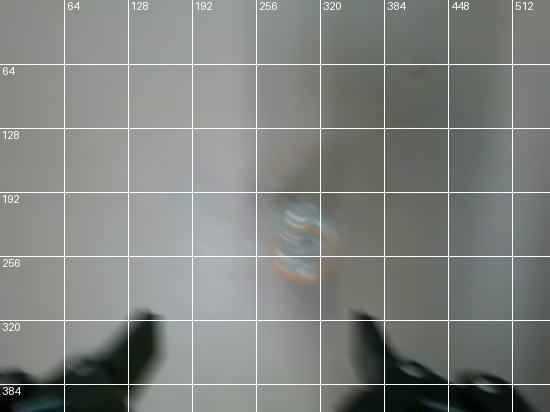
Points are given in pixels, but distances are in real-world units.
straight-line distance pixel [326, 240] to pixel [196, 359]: 228 mm.
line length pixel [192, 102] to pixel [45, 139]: 156 mm.
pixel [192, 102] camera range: 325 mm.
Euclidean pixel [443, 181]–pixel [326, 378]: 245 mm.
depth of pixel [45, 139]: 335 mm.
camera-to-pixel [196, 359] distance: 371 mm.
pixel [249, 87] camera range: 322 mm.
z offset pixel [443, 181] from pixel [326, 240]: 83 mm.
